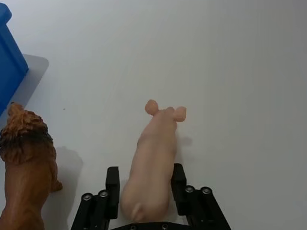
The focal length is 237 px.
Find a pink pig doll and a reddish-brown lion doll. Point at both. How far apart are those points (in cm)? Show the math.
Pink pig doll: pixel (154, 162), depth: about 15.8 cm
Reddish-brown lion doll: pixel (26, 180), depth: about 14.2 cm
Offset in the image plane: about 7.9 cm
Depth offset = 15.8 - 14.2 = 1.6 cm
Straight-line distance = sqrt(offset in the image plane^2 + depth offset^2) = sqrt(7.9^2 + 1.6^2) = 8.1 cm
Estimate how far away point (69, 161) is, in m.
0.202
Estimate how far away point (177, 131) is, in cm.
21.2
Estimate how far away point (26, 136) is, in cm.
14.2
